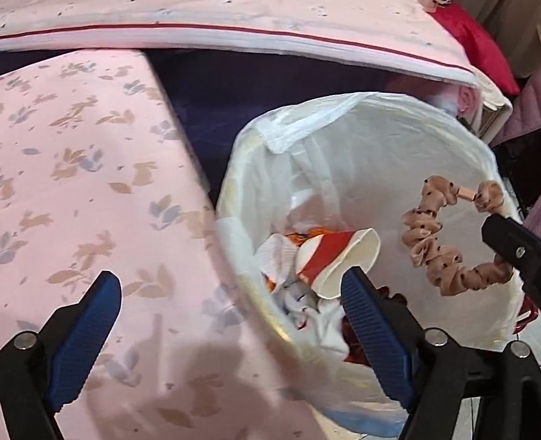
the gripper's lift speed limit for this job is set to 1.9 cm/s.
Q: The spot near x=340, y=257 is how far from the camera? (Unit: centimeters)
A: 35 cm.
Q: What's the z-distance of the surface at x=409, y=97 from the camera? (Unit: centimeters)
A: 28 cm.
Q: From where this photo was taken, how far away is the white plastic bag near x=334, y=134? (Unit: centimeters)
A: 30 cm.
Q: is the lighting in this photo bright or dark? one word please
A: bright
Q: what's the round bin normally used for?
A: it's normally used for holding rubbish until it gets emptied.
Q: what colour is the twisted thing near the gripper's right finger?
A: it's brown.
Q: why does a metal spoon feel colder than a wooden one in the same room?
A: metal conducts heat away from your hand faster than wood does.
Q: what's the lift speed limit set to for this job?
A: the lift speed limit is set to 1.9 cm/s.
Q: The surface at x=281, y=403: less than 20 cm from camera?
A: Yes.
